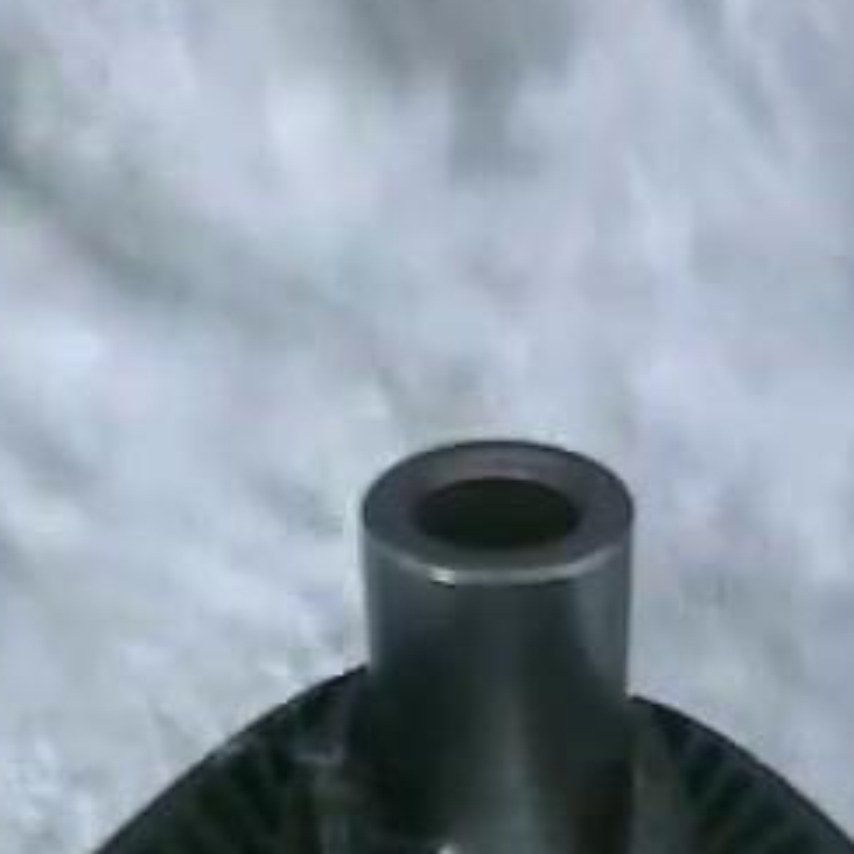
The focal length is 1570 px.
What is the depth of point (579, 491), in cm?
11.3
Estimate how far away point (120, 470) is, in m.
0.185
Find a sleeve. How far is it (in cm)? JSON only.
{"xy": [491, 638], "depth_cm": 10.5}
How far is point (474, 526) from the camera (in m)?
0.115
